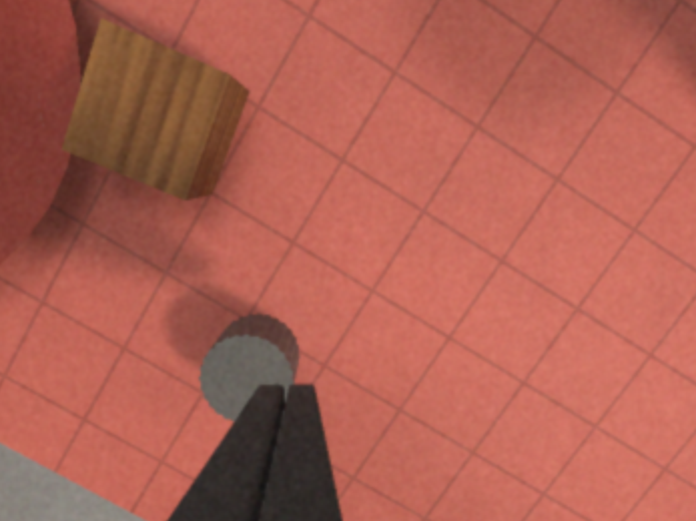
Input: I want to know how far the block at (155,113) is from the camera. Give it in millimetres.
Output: about 156 mm
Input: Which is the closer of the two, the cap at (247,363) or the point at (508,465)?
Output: the cap at (247,363)
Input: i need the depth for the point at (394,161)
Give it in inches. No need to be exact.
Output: about 8 in
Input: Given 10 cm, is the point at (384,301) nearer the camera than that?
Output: no
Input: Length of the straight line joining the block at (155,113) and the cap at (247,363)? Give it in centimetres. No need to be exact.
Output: about 7 cm
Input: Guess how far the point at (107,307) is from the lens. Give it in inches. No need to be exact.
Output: about 8 in
